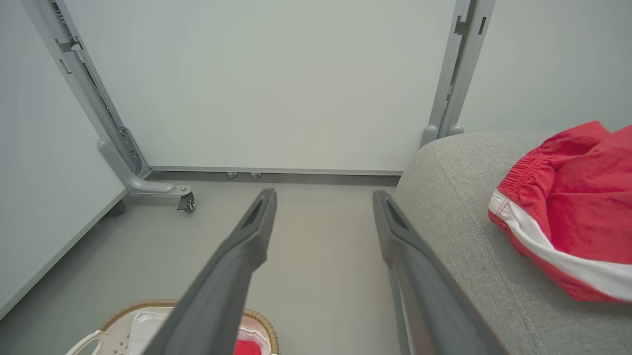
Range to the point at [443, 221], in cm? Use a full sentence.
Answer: The camera sees the point at [443, 221] at a depth of 30.7 centimetres.
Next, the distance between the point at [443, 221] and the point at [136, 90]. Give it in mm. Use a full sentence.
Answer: Between the point at [443, 221] and the point at [136, 90], the distance is 845 millimetres.
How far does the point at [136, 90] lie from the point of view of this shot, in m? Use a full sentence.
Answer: The point at [136, 90] lies at roughly 0.696 metres from the camera.
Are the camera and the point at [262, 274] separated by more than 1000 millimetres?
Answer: no
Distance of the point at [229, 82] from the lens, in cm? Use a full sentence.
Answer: The distance from the camera to the point at [229, 82] is 65.8 centimetres.
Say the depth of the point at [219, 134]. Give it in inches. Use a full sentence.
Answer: The point at [219, 134] appears at a camera distance of 29.8 inches.
